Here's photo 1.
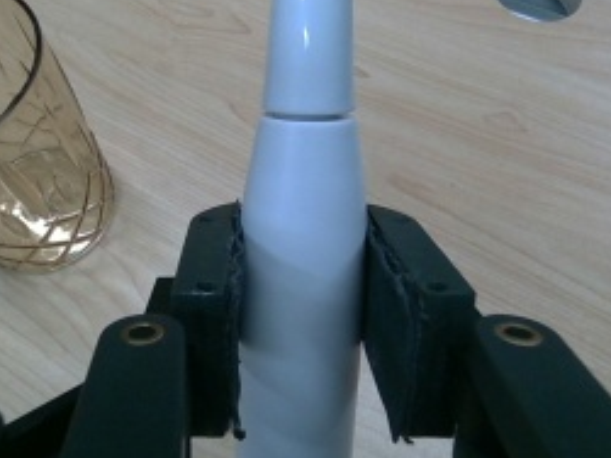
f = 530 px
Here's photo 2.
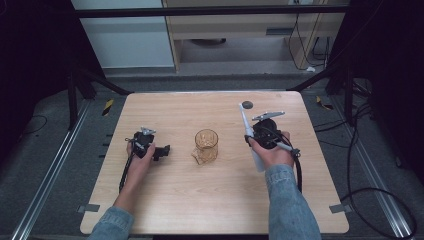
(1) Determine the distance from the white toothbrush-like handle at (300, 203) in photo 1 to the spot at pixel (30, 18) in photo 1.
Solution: 5.3 inches.
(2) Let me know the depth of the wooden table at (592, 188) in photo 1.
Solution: 10.3 inches.
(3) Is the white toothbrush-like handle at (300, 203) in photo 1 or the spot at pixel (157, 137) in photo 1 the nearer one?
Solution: The white toothbrush-like handle at (300, 203) in photo 1.
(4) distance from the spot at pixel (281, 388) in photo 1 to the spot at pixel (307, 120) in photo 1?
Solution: 1.9 inches.
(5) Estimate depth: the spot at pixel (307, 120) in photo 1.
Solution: 3.4 inches.
